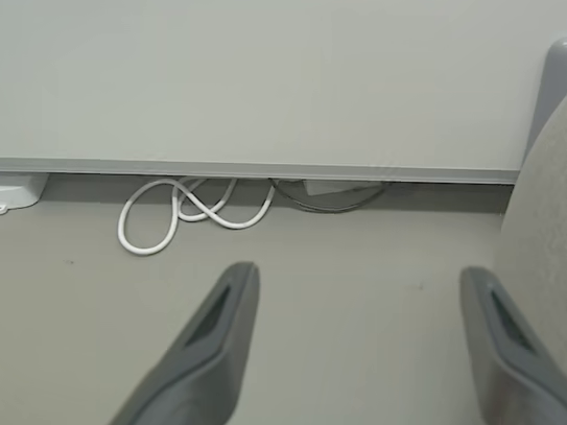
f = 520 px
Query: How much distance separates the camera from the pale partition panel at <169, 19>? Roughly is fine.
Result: 570 mm.
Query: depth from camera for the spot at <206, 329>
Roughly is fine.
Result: 91 mm.
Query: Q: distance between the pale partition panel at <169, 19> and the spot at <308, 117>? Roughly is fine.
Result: 175 mm.
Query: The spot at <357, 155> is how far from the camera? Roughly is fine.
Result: 628 mm.
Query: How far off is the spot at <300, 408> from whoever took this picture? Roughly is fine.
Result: 463 mm.
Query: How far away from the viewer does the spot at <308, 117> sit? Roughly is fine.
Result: 608 mm.
